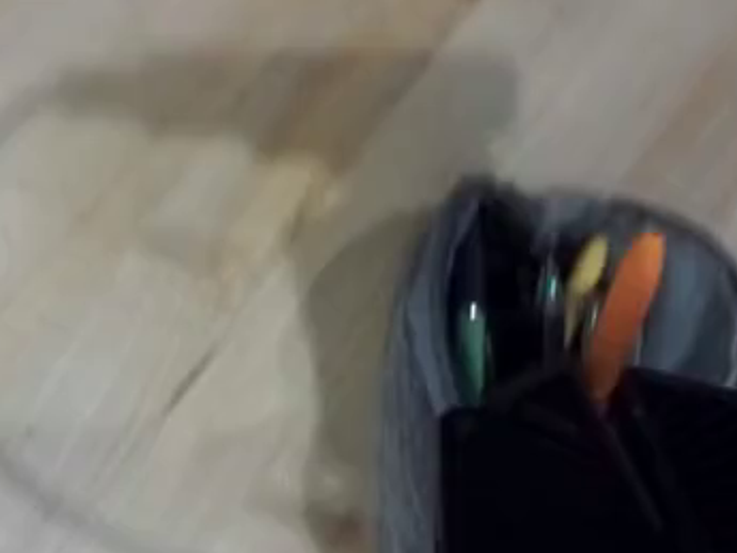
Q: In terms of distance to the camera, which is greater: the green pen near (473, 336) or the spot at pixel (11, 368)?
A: the spot at pixel (11, 368)
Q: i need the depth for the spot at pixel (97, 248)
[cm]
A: 28.8cm
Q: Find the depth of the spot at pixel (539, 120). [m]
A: 0.307m
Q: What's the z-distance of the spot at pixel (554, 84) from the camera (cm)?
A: 30.7cm
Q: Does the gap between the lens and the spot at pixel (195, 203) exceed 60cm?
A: nope
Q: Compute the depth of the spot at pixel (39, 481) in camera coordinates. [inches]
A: 11.3in
